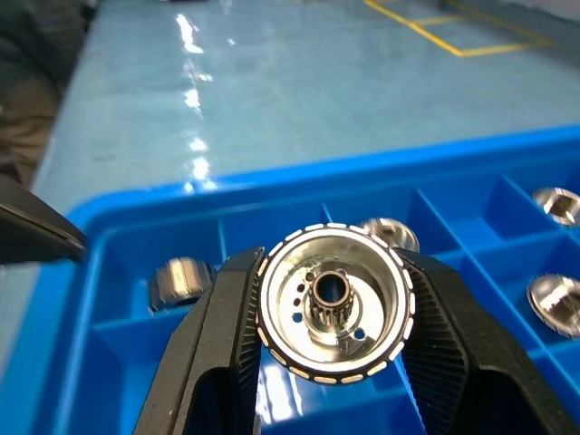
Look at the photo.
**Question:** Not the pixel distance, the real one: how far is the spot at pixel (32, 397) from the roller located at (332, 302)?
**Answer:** 10.1 centimeters

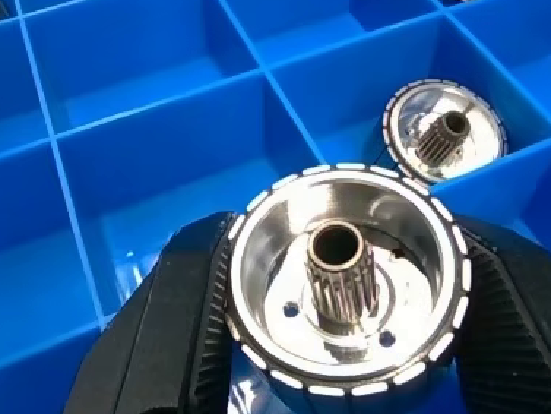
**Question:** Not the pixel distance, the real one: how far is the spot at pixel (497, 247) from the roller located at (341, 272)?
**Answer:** 2.2 centimeters

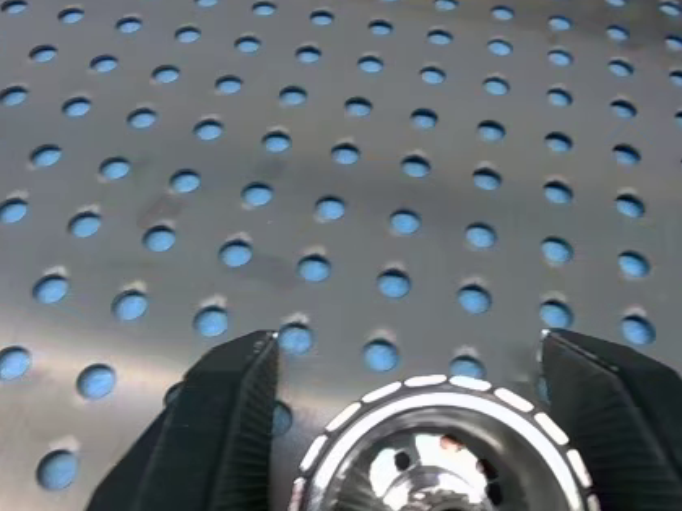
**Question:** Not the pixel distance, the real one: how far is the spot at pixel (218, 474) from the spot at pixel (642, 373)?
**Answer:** 5.5 centimeters

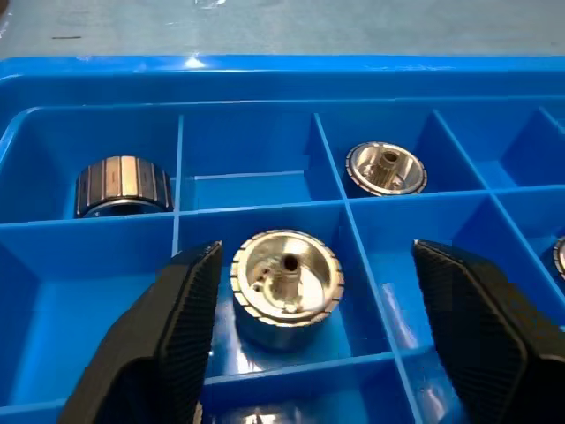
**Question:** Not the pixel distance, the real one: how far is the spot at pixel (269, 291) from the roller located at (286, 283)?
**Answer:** 0.7 centimeters

